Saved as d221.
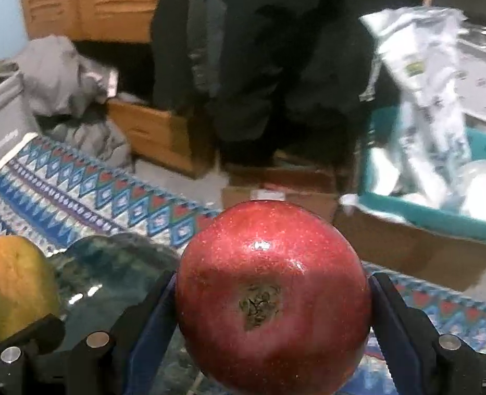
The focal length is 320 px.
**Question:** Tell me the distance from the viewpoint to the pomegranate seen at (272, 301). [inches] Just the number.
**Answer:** 3.4

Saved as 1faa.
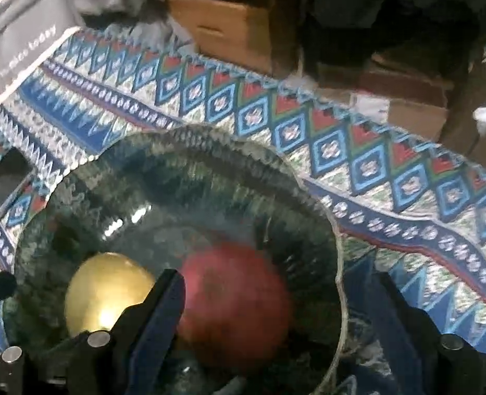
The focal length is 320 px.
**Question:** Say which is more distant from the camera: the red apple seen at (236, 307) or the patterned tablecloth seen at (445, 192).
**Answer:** patterned tablecloth

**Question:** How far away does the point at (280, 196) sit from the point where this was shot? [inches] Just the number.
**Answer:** 8.0

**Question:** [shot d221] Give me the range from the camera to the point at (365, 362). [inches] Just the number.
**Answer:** 10.9

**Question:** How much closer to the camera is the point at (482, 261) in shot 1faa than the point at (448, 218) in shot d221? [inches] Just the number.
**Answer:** 10.2

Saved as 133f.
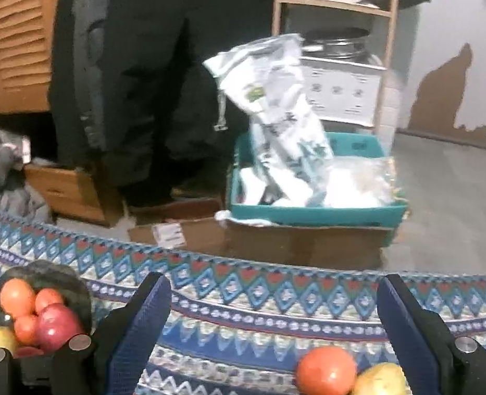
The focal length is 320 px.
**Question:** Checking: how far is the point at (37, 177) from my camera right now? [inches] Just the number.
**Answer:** 37.4

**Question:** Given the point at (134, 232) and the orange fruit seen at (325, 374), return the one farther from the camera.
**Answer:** point at (134, 232)

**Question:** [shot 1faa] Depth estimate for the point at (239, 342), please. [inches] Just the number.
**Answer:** 6.0

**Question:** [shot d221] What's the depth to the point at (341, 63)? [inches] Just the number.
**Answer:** 20.3

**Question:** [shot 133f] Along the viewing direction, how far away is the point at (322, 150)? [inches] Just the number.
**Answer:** 27.9

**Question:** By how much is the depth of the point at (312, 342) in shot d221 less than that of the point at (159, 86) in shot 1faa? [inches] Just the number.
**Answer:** 9.3

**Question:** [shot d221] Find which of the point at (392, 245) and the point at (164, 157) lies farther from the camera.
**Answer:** point at (164, 157)

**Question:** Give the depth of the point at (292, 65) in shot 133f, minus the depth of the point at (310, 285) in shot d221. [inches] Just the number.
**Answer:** 21.9

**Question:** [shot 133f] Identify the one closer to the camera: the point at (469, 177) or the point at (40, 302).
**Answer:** point at (40, 302)

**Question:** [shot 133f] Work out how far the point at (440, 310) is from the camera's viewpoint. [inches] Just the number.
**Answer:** 14.6

